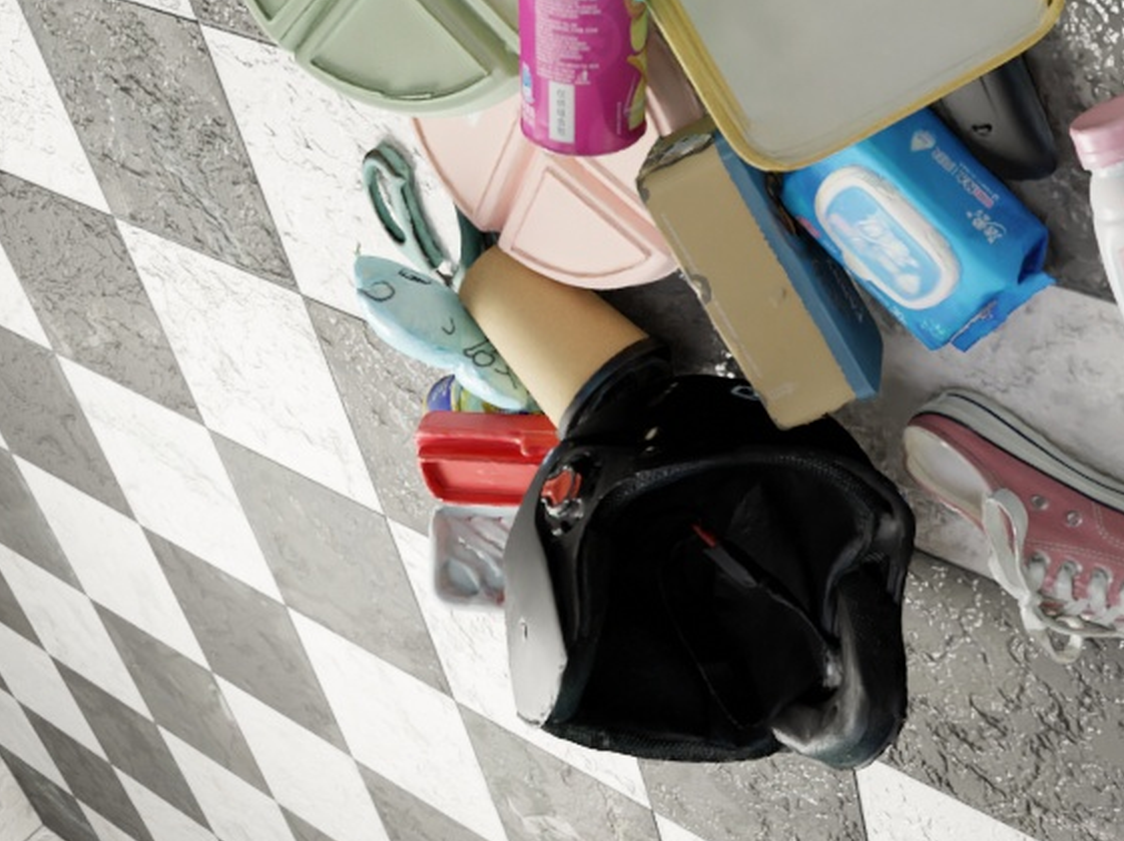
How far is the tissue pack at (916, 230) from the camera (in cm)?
93.8
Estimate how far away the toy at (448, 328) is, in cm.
122.6
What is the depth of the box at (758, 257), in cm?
99.4
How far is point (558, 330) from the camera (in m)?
1.139
